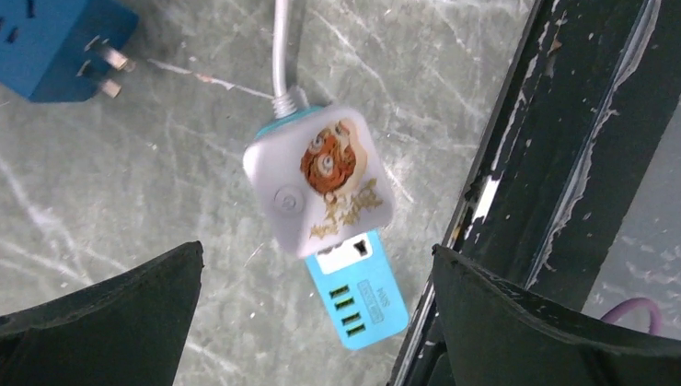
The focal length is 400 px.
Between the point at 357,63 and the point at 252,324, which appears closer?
the point at 357,63

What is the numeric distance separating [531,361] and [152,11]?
0.824ft

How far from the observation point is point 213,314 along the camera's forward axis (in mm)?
277

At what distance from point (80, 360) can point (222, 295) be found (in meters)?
0.205

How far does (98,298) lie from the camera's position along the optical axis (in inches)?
3.54

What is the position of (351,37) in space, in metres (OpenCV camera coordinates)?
(0.006, -0.096, 0.248)

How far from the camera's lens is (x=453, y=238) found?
0.291 metres

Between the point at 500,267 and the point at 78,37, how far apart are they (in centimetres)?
29.8

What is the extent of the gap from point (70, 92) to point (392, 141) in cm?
18.7

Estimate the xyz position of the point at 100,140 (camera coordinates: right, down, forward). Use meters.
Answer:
(-0.147, -0.032, 0.240)

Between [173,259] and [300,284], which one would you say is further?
[300,284]

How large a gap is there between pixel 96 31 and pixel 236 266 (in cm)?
15.9

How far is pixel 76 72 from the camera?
199 millimetres

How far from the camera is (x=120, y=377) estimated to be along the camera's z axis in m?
0.091

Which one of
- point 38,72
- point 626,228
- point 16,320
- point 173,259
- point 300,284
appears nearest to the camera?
point 16,320

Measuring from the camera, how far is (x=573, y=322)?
80 mm

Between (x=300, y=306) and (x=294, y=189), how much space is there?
14.2cm

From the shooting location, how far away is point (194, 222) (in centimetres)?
26.0

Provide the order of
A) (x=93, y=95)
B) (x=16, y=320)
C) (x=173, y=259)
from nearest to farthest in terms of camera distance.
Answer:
1. (x=16, y=320)
2. (x=173, y=259)
3. (x=93, y=95)

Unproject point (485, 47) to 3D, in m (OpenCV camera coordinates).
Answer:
(0.094, -0.094, 0.262)

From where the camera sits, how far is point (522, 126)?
278 mm

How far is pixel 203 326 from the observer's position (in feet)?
0.913

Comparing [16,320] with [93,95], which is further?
[93,95]
